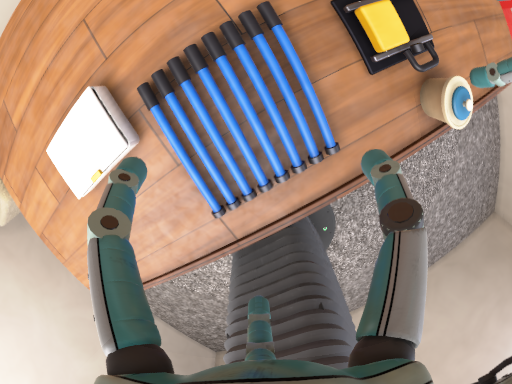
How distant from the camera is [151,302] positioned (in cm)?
166.6

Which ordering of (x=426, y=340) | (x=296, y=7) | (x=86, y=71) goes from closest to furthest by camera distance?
(x=296, y=7)
(x=86, y=71)
(x=426, y=340)

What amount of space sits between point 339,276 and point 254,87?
1.618m

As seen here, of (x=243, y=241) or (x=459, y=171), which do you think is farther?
(x=459, y=171)

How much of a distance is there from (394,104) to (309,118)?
0.542ft

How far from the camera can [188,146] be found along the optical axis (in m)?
0.332

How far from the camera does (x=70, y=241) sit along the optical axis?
1.403 feet

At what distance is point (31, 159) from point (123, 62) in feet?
1.222

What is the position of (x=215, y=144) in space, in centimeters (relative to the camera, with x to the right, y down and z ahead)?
(-6.1, -7.2, 31.4)

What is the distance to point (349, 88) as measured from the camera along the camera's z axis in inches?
11.54

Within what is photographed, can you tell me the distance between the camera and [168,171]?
350 mm

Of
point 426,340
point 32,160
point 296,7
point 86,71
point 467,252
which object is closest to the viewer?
point 296,7

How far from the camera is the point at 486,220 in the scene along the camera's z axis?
1.372 metres

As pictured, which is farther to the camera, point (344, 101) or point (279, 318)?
point (279, 318)

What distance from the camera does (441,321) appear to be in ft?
3.625

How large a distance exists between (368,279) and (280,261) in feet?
4.799

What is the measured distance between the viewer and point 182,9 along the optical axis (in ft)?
0.759

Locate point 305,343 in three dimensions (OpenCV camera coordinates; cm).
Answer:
(9.6, 29.4, 33.6)

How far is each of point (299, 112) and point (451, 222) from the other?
203.7 centimetres

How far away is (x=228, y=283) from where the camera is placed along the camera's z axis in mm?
1512

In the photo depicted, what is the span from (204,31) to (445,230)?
2.202 m

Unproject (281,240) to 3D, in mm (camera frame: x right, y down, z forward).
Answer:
(77, 147, 633)

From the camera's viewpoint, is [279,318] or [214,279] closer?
[279,318]
